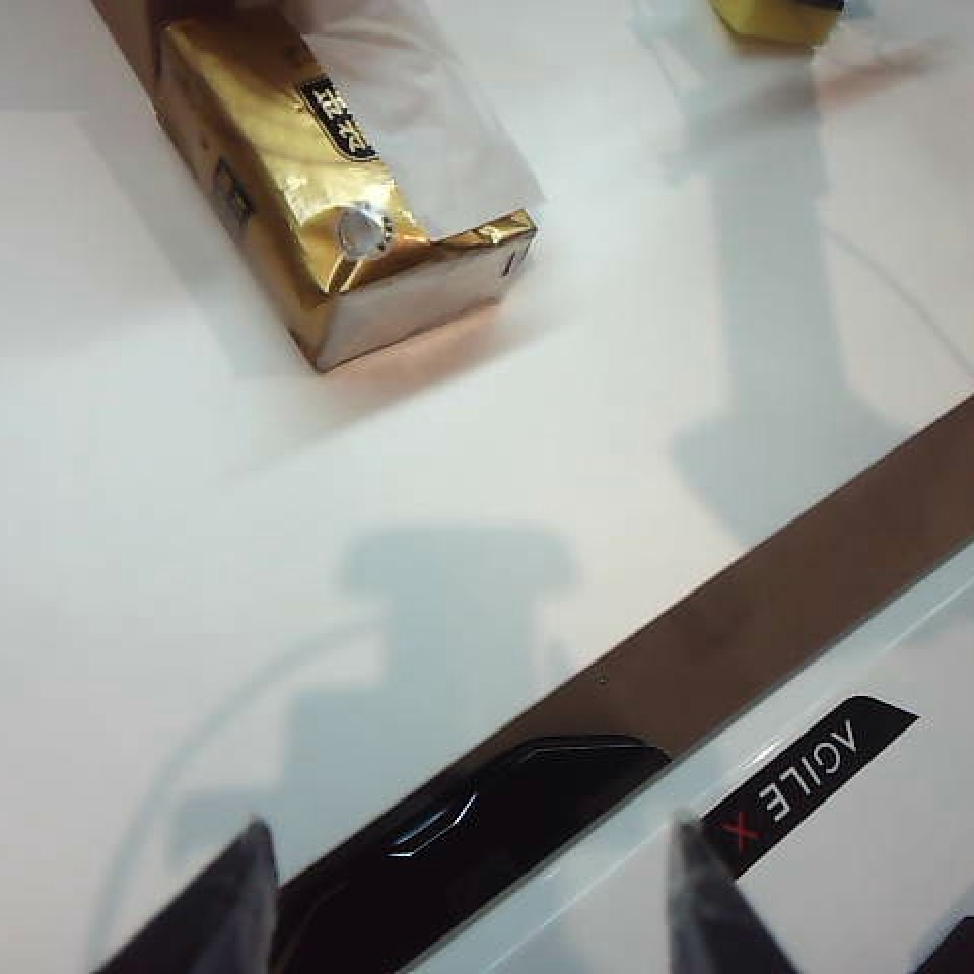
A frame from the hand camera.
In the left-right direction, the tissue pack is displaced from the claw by 11.1 centimeters to the left.
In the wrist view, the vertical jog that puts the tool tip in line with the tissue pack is 3.2 centimeters up.
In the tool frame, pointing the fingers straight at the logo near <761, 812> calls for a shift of 9.2 centimeters to the right and 23.1 centimeters down.
